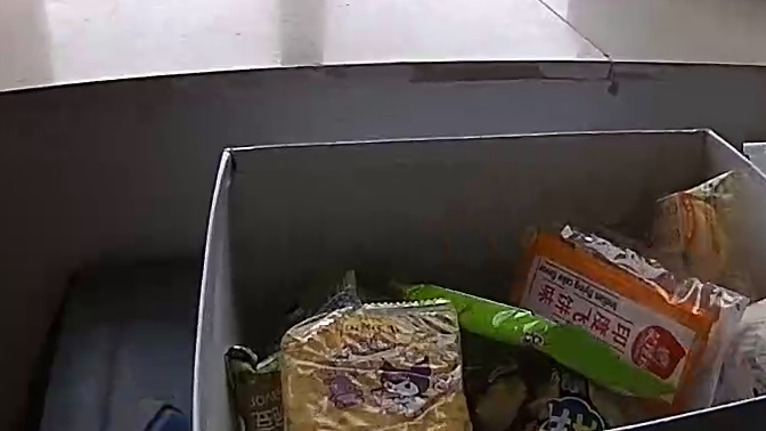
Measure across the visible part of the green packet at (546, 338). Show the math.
True size ≈ 13.7 cm
Opposite edges: (414, 285), (673, 390)
Size in pixels = √((673 − 414)² + (390 − 285)²) = 279 px
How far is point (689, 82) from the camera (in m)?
0.510
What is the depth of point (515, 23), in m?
0.534
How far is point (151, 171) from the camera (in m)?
0.419
